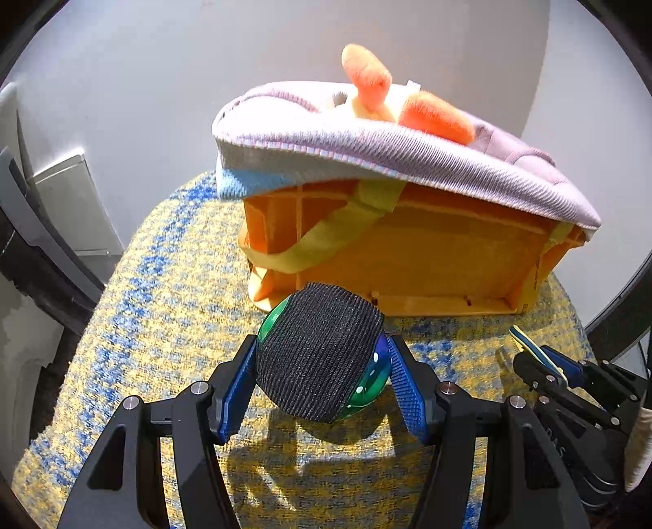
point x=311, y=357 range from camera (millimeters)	80
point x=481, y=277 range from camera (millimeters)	182
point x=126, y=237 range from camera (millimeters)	423
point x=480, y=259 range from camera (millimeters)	164
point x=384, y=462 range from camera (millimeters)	120
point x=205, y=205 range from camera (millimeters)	265
